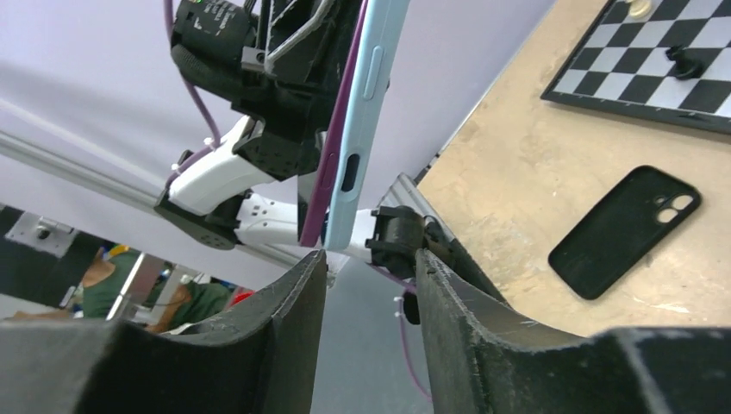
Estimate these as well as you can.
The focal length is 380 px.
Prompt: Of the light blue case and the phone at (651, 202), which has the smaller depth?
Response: the light blue case

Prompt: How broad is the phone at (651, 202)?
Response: 7.7 cm

